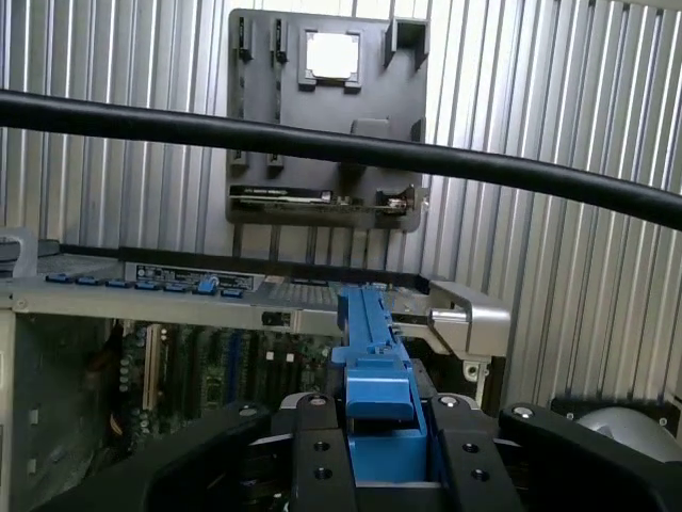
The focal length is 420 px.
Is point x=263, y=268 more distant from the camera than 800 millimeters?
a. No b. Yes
a.
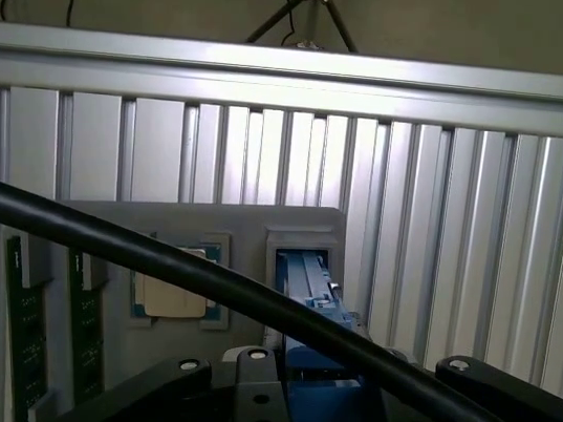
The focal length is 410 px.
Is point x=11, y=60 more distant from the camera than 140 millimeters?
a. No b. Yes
b.
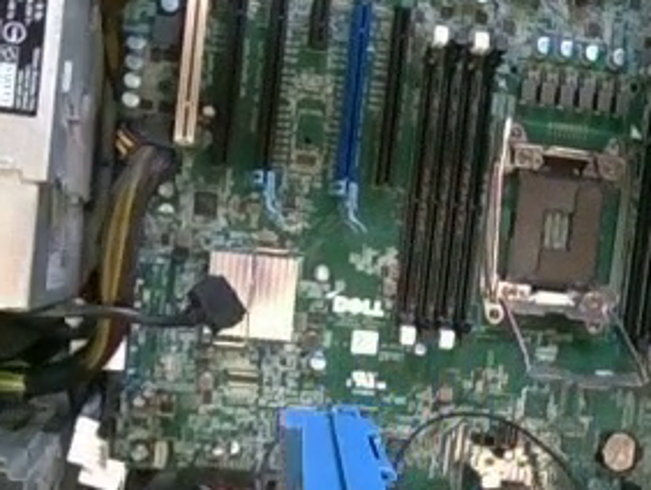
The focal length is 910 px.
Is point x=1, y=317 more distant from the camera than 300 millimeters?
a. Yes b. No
a.
